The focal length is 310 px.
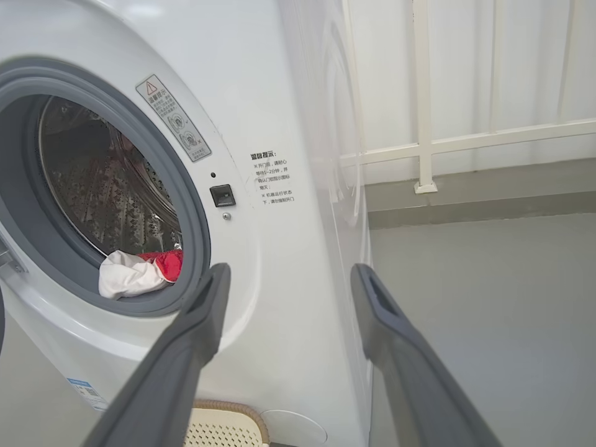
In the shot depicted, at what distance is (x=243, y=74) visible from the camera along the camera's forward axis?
218 millimetres

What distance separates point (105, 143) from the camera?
603 millimetres

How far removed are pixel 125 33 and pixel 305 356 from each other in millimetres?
353

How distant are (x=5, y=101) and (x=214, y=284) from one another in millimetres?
375

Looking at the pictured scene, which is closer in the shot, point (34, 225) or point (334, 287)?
point (334, 287)

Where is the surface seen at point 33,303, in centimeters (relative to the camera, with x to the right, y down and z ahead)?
(-41.7, 12.6, 44.7)

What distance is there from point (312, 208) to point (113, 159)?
570 millimetres

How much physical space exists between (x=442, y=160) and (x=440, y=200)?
0.18m

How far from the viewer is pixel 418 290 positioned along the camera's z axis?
0.78m

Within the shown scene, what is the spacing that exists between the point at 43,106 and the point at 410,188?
101.9cm

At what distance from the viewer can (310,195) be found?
250mm

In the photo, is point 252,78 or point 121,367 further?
point 121,367

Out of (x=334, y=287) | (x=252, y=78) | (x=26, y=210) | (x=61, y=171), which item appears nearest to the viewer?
(x=252, y=78)

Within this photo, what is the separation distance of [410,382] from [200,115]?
251mm

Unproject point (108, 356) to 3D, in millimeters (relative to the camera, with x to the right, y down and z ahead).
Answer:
(-293, 208, 453)

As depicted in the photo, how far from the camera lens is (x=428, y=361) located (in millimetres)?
66

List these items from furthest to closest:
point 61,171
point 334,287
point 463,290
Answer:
point 463,290, point 61,171, point 334,287

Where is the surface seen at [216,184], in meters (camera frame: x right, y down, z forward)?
(-0.076, -0.037, 0.285)

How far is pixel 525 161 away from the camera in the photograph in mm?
1059

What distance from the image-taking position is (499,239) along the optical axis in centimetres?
89.8

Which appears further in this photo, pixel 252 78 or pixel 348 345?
pixel 348 345

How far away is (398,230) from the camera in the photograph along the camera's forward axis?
1.05 m

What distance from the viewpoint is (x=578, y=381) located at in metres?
0.50
